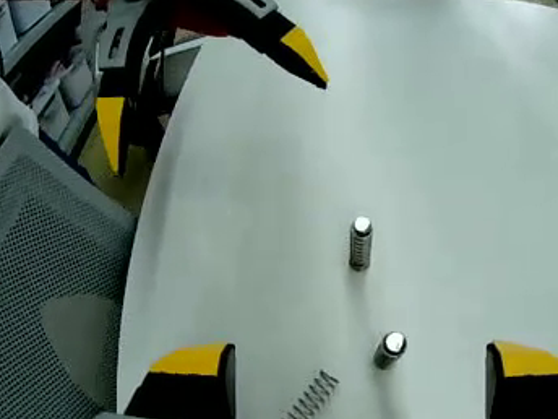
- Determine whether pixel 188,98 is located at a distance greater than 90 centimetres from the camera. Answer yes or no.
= no
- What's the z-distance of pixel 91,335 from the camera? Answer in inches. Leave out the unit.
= 10.9
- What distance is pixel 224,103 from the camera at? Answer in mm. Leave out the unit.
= 411
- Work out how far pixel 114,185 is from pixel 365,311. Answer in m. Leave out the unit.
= 1.452
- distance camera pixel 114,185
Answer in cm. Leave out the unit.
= 142.9
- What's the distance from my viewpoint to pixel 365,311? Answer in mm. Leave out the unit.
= 242
